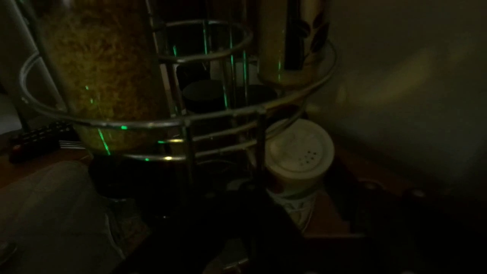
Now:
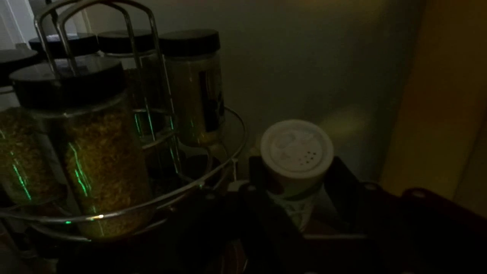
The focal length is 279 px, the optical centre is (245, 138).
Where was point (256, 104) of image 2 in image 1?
[360, 39]
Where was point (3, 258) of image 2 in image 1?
[87, 180]
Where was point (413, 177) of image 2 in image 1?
out of view
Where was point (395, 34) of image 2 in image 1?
out of view
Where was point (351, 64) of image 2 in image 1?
out of view
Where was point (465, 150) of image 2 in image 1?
out of view
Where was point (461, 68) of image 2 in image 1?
out of view
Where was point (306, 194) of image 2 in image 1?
on the gripper
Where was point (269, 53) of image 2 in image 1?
out of view
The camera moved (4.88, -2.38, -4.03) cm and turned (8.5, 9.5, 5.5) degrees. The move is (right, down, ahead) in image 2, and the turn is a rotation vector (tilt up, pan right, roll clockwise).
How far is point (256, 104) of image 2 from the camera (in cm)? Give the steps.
Match in image 1: (360, 39)
Lens distortion: small
Corrected for the turn = (360, 39) rotated by (-8.5, -9.5, -5.5) degrees = (298, 80)
Parallax in x = 298 - 256 = 42 px
Pixels from centre = 298 - 245 = 53 px
Depth = (focal length · move right - pixels from centre · move ahead) / parallax = (279 · 4.88 - 53 · (-4.03)) / 42 = (1361.52 - (-213.59)) / 42 = 1575.11 / 42 = 37.5 cm
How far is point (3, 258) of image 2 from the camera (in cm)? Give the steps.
Match in image 1: (87, 180)
Lens distortion: small
Corrected for the turn = (87, 180) rotated by (-8.5, -9.5, -5.5) degrees = (18, 252)
Parallax in x = 18 - 3 = 15 px
Pixels from centre = 18 - 245 = -227 px
Depth = (focal length · move right - pixels from centre · move ahead) / parallax = (279 · 4.88 - (-227) · (-4.03)) / 15 = (1361.52 - 914.81) / 15 = 446.71 / 15 = 29.8 cm
